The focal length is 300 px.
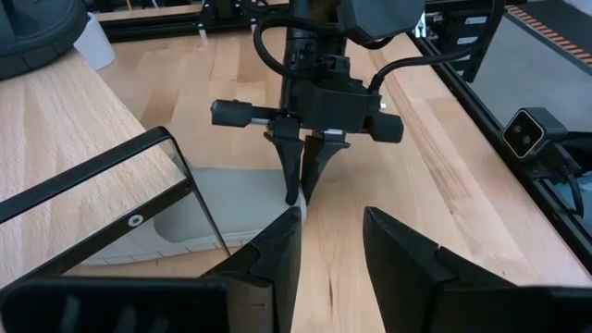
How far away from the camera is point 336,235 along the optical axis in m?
0.30

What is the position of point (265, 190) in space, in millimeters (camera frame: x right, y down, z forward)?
(-36, 21, 325)

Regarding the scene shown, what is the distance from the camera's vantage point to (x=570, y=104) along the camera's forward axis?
1679 millimetres

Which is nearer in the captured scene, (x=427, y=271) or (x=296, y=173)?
(x=427, y=271)

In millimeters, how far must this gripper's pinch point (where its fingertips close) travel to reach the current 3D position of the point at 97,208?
127

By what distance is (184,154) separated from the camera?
0.39m

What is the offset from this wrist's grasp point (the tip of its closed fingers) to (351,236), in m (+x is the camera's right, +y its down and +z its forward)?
(0.042, 0.047, 0.193)

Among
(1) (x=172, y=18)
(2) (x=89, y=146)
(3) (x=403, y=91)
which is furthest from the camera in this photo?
(1) (x=172, y=18)

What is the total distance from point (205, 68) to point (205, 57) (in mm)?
44

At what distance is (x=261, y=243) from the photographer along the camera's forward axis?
7.4 cm

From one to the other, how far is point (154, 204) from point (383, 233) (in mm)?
128

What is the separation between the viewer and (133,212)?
0.15 m

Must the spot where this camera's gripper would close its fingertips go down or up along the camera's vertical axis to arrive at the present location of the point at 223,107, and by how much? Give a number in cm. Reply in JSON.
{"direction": "up", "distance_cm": 7.4}

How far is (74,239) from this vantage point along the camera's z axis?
0.478ft

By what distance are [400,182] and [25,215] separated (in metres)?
0.32

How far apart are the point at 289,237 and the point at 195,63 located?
0.56 meters

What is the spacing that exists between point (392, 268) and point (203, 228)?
25.2 centimetres

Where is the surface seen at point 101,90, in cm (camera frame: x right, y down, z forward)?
(-15.7, -6.4, 23.6)

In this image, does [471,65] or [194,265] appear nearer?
[194,265]

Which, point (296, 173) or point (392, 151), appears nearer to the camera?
point (296, 173)

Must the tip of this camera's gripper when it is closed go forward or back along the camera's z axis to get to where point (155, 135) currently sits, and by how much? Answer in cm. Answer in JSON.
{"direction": "forward", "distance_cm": 3.2}

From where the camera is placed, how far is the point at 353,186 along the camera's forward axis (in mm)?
346

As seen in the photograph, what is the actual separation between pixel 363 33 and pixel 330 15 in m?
0.04

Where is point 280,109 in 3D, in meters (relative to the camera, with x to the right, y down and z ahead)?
(-0.018, -0.058, 0.288)

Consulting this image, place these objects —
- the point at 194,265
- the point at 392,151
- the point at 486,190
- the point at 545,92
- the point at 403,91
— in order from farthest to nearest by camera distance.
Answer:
the point at 545,92, the point at 403,91, the point at 392,151, the point at 486,190, the point at 194,265

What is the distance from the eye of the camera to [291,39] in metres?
0.28

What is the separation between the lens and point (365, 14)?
20.4 cm
